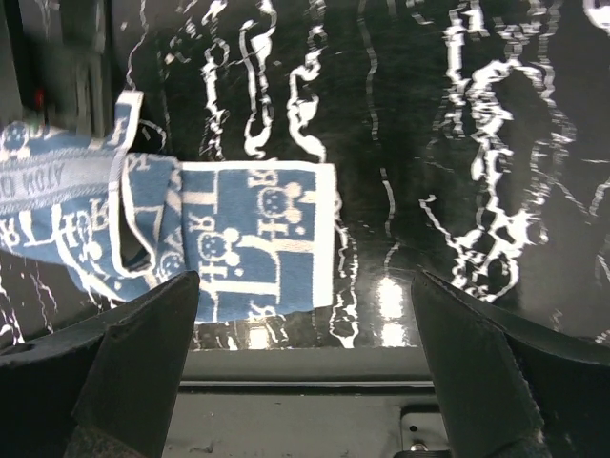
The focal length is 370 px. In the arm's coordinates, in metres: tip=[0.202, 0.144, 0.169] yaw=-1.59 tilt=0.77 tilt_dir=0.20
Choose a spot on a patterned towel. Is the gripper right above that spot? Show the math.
Patterned towel: pixel (130, 219)
Spot straight below the gripper: (347, 232)
Offset right in the image ≈ -0.155 m
Offset up in the image ≈ 0.014 m
Image right, in the arm's axes = (cos(yaw), sin(yaw)) = (cos(-1.59), sin(-1.59)) = (-0.019, -1.000)
Image up, in the arm's axes = (-sin(yaw), cos(yaw)) = (1.000, -0.019)
Move = offset right × image right + offset up × image up = -0.155 × (-0.019, -1.000) + 0.014 × (1.000, -0.019) = (0.017, 0.155) m
Target = tip + move = (0.202, 0.144) + (0.017, 0.155) = (0.219, 0.299) m
Length of the move = √(0.017² + 0.155²) = 0.156 m
Lined up (within 0.02 m)? 0.156 ≥ 0.02, so no
